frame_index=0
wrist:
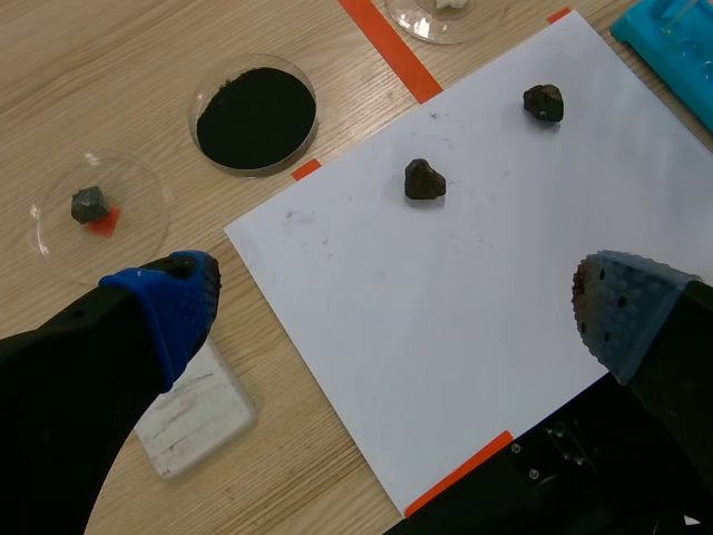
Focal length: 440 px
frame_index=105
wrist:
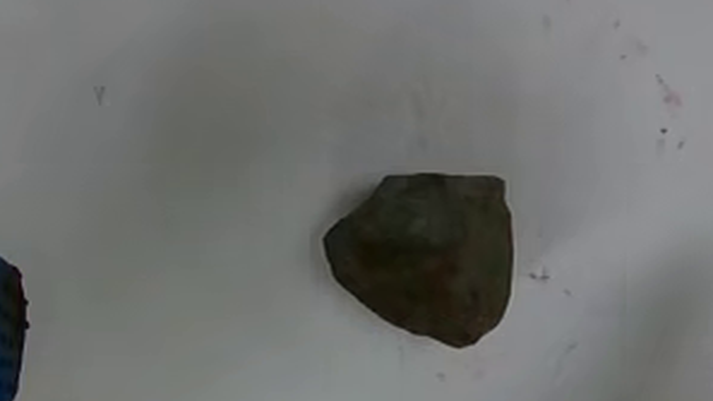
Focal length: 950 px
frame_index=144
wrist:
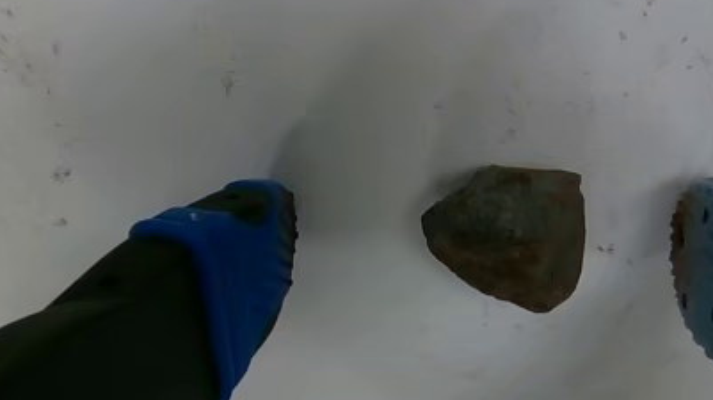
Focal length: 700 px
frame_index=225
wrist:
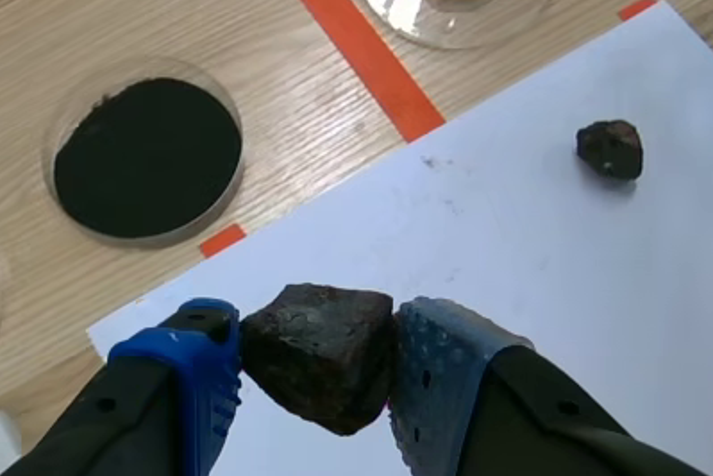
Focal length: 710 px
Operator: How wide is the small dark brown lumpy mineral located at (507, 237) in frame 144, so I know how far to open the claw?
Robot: 25 mm.
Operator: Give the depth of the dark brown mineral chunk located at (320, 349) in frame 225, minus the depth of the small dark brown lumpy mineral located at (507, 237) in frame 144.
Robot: 35 mm.
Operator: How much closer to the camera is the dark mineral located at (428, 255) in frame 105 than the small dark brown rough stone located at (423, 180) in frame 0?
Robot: 155 mm.
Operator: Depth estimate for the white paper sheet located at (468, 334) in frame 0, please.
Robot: 267 mm.
